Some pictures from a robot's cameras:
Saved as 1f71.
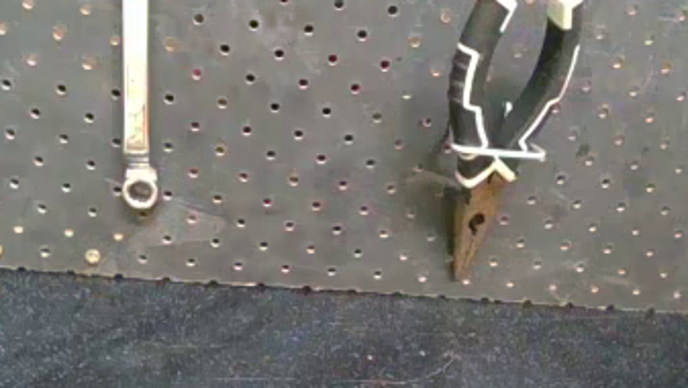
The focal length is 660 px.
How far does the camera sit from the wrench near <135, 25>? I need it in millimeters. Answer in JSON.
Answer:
{"estimate_mm": 303}
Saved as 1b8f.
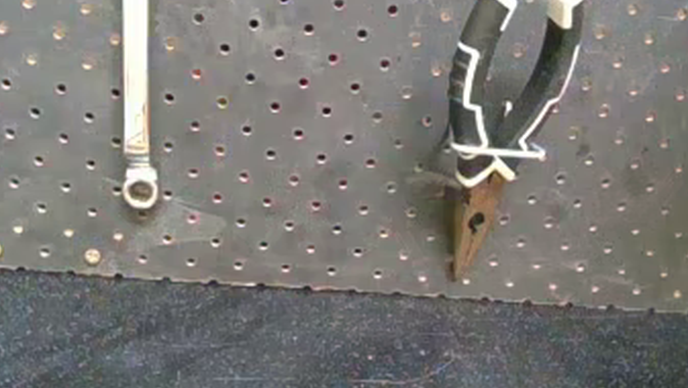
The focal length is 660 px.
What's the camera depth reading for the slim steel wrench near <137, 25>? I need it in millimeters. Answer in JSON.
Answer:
{"estimate_mm": 303}
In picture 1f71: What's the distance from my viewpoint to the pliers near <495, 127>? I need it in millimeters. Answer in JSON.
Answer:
{"estimate_mm": 339}
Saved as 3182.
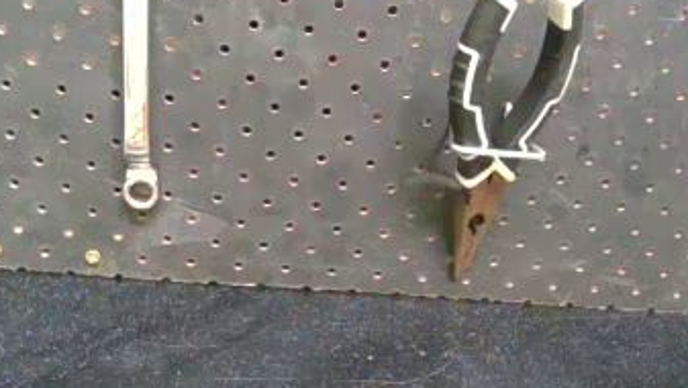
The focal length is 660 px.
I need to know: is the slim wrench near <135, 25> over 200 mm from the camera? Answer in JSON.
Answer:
{"estimate": true}
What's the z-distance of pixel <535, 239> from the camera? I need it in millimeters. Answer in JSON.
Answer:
{"estimate_mm": 374}
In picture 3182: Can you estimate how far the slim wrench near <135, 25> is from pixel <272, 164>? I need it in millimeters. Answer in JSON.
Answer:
{"estimate_mm": 94}
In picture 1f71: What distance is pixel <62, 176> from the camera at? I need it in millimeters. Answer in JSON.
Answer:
{"estimate_mm": 336}
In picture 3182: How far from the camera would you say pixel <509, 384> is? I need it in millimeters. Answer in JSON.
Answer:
{"estimate_mm": 334}
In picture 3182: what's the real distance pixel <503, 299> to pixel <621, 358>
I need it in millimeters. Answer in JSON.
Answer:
{"estimate_mm": 70}
